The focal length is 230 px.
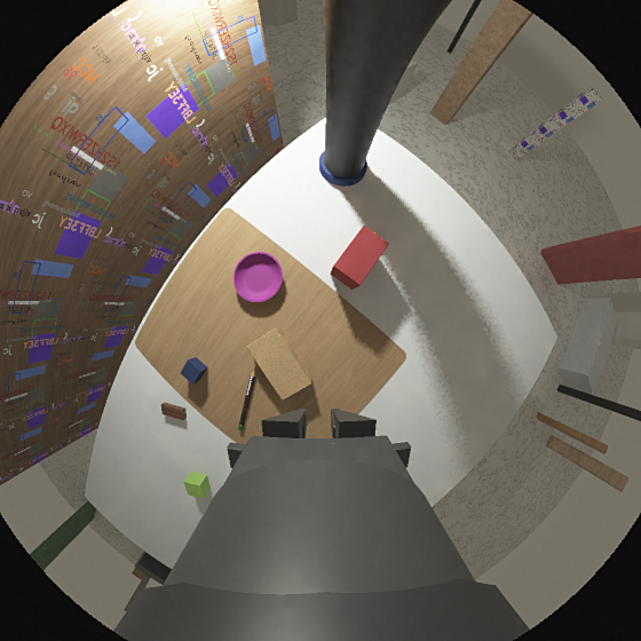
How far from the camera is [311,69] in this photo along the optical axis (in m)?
1.003

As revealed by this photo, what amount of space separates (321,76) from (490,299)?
1860 mm

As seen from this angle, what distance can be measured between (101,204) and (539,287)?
2.174 metres

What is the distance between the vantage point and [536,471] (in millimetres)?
1198

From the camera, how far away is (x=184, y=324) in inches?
14.87

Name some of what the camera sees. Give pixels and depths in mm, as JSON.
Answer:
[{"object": "pencil", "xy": [246, 401], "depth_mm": 377}, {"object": "bowl", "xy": [258, 276], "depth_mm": 374}, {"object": "box", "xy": [279, 363], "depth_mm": 347}, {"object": "block", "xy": [194, 370], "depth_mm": 351}, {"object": "cube", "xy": [197, 484], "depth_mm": 352}]

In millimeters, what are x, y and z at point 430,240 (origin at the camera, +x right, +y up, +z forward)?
(205, 148, 382)

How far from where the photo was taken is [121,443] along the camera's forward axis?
0.385m

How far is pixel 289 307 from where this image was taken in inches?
15.00

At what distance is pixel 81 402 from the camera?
0.544m

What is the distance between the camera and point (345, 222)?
0.377m

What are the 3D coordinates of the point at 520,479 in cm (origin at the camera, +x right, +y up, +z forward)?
(181.7, -144.2, 119.1)

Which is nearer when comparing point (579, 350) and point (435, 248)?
point (435, 248)

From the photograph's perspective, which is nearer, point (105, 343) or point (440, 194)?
point (440, 194)

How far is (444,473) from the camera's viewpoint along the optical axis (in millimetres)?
406

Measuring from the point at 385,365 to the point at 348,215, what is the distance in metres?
0.270

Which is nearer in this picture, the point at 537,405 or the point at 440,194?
the point at 440,194

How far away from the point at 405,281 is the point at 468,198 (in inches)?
48.06
